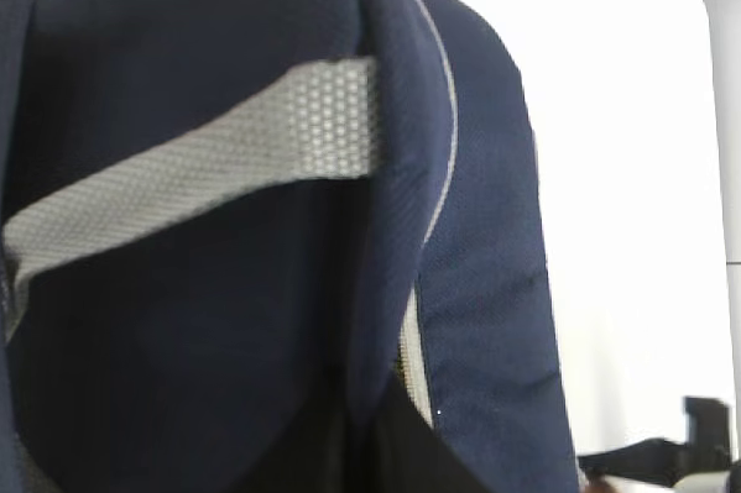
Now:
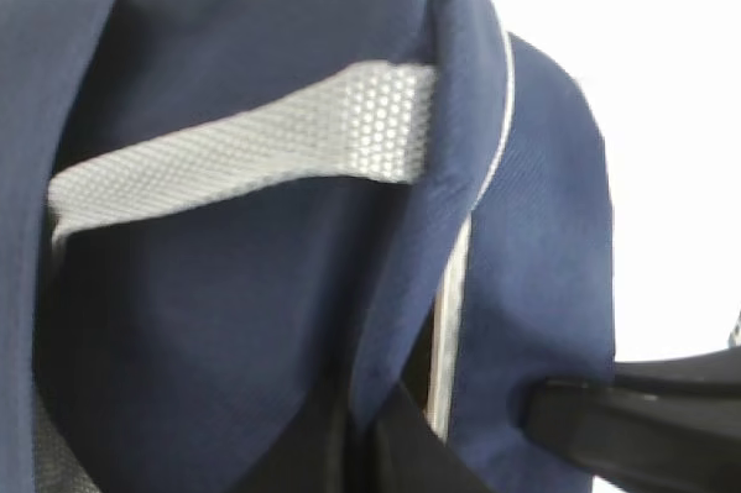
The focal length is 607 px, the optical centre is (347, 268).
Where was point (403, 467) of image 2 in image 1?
on the gripper
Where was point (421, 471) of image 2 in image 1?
on the gripper
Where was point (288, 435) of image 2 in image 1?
on the gripper
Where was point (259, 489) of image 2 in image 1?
on the gripper
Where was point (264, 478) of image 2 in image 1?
on the gripper
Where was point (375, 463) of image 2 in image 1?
on the gripper
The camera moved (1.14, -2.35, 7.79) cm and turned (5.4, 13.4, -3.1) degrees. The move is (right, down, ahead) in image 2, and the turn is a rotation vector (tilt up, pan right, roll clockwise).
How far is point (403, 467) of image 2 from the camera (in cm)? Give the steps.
In image 1: it moves with the camera, so can't triangulate
Estimated depth ~ 8.1 cm
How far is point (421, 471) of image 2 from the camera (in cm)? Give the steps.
In image 1: it moves with the camera, so can't triangulate
Estimated depth ~ 8.0 cm
